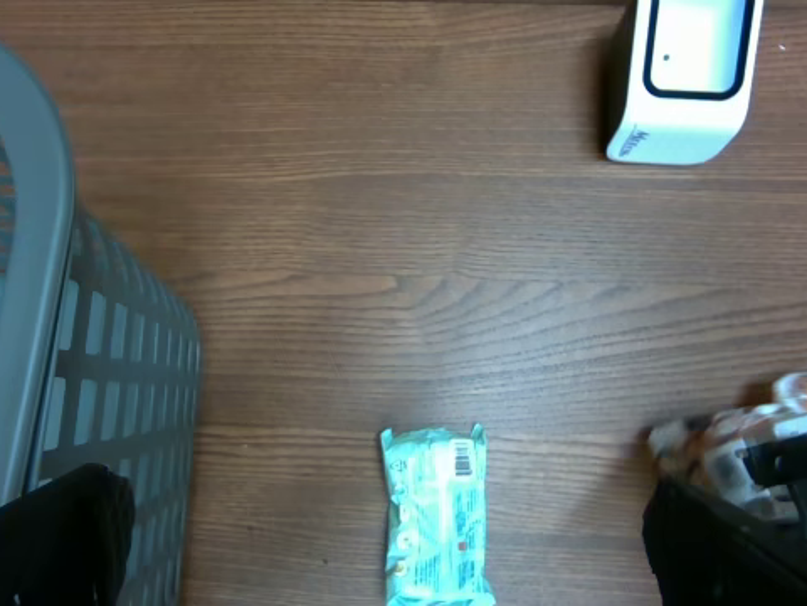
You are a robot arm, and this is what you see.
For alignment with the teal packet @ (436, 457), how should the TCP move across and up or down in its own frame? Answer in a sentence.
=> Move the gripper 1.5 in to the right and 7.8 in down.
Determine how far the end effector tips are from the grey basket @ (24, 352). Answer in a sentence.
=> The straight-line distance between the gripper tips and the grey basket is 4.6 in.
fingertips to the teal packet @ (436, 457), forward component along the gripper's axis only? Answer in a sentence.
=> In the pointing direction, the distance still to close between the jaws and the teal packet is 9.3 in.
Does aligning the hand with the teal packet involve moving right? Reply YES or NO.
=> YES.
